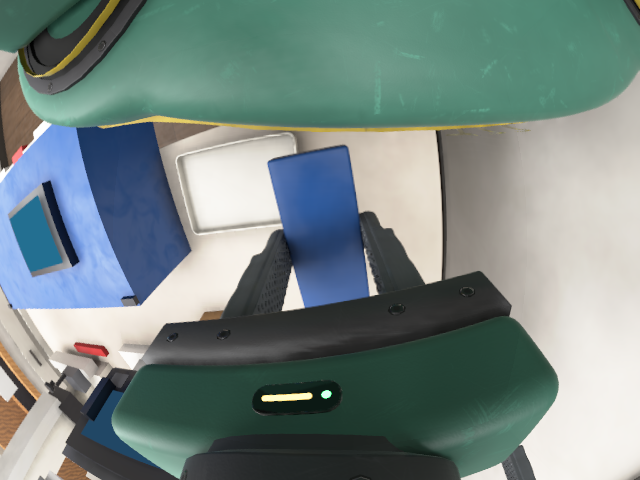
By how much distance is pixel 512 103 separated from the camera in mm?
86

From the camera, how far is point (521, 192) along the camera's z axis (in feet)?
1.713

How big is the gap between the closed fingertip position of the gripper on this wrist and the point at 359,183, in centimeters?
18.0

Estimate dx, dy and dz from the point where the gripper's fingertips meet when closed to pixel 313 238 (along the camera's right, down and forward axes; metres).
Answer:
(-0.008, 0.002, -0.015)

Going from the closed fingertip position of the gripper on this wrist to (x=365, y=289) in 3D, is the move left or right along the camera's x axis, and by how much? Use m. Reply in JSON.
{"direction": "right", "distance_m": 0.029}

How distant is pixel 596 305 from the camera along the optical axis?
11.43 inches

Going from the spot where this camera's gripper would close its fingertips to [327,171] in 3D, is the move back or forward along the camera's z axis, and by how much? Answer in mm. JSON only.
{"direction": "back", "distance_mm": 32}

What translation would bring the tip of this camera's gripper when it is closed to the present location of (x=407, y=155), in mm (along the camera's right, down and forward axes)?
(113, -109, 139)

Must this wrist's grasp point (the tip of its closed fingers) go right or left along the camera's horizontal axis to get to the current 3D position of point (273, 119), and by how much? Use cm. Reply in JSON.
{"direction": "left", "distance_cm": 2.3}

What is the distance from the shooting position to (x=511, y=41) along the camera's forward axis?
0.070 meters

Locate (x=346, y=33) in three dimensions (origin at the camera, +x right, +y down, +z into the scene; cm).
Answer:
(1.0, -7.6, 7.6)

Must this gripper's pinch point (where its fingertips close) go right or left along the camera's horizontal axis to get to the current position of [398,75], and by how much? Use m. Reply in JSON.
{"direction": "right", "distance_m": 0.026}

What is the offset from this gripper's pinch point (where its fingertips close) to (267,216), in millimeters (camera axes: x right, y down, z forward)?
(-77, -30, 176)

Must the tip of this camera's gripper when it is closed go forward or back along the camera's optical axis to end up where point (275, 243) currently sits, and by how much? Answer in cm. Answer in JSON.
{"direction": "back", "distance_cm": 2.5}

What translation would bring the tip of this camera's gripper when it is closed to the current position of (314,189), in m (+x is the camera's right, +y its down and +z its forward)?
(-0.007, -0.028, -0.028)

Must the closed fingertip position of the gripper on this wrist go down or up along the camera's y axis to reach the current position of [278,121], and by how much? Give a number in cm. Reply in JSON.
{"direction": "up", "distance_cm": 4.7}

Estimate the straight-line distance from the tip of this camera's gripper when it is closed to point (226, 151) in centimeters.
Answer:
22.3

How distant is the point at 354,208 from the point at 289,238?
4.6 centimetres

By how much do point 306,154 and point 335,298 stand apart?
0.103 metres

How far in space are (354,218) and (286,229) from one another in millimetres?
44
